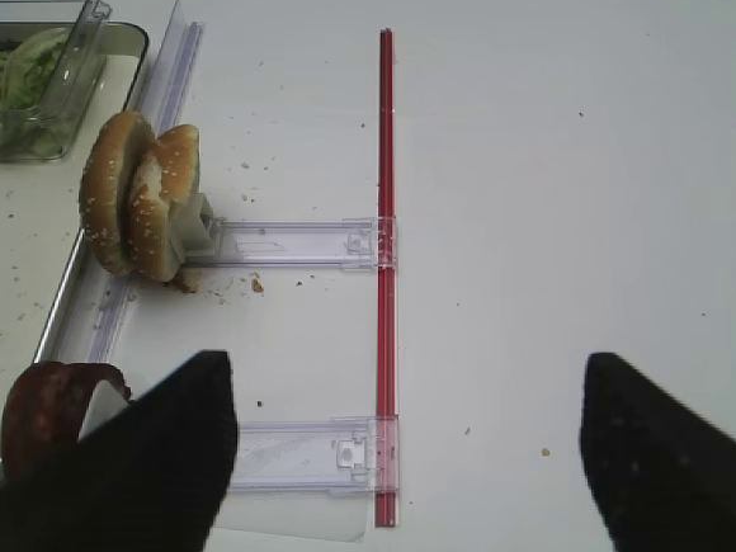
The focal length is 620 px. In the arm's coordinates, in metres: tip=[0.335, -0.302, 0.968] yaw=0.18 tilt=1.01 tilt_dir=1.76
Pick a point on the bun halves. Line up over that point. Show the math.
Bun halves: pixel (138, 197)
Going straight down, the gripper lands: below the picture
Error right in the picture ~ -0.143 m
Error up in the picture ~ 0.162 m
Picture right, in the arm's axes = (cos(yaw), sin(yaw)) = (cos(0.18), sin(0.18)) = (0.984, 0.179)
Picture up, in the arm's axes = (-sin(yaw), cos(yaw)) = (-0.179, 0.984)
Move = error right * picture right + error up * picture up = -0.143 * (0.984, 0.179) + 0.162 * (-0.179, 0.984) = (-0.170, 0.134) m
New position = tip + move = (0.335, -0.302) + (-0.170, 0.134) = (0.165, -0.168) m
Length of the move = sqrt((-0.170)**2 + 0.134**2) = 0.216 m
Lined up before moving (within 0.02 m)? 0.216 >= 0.02, so no
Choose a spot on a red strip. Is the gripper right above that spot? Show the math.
Red strip: pixel (385, 262)
Going straight down, the gripper lands: below the picture
Error right in the picture ~ -0.017 m
Error up in the picture ~ 0.174 m
Picture right, in the arm's axes = (cos(yaw), sin(yaw)) = (cos(0.18), sin(0.18)) = (0.984, 0.179)
Picture up, in the arm's axes = (-sin(yaw), cos(yaw)) = (-0.179, 0.984)
Move = error right * picture right + error up * picture up = -0.017 * (0.984, 0.179) + 0.174 * (-0.179, 0.984) = (-0.048, 0.168) m
New position = tip + move = (0.335, -0.302) + (-0.048, 0.168) = (0.287, -0.134) m
Length of the move = sqrt((-0.048)**2 + 0.168**2) = 0.175 m
Lined up (within 0.02 m)? 0.175 >= 0.02, so no
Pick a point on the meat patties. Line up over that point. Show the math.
Meat patties: pixel (45, 419)
Going straight down, the gripper lands: below the picture
Error right in the picture ~ -0.160 m
Error up in the picture ~ 0.049 m
Picture right, in the arm's axes = (cos(yaw), sin(yaw)) = (cos(0.18), sin(0.18)) = (0.984, 0.179)
Picture up, in the arm's axes = (-sin(yaw), cos(yaw)) = (-0.179, 0.984)
Move = error right * picture right + error up * picture up = -0.160 * (0.984, 0.179) + 0.049 * (-0.179, 0.984) = (-0.166, 0.020) m
New position = tip + move = (0.335, -0.302) + (-0.166, 0.020) = (0.169, -0.282) m
Length of the move = sqrt((-0.166)**2 + 0.020**2) = 0.167 m
Lined up before moving (within 0.02 m)? 0.167 >= 0.02, so no
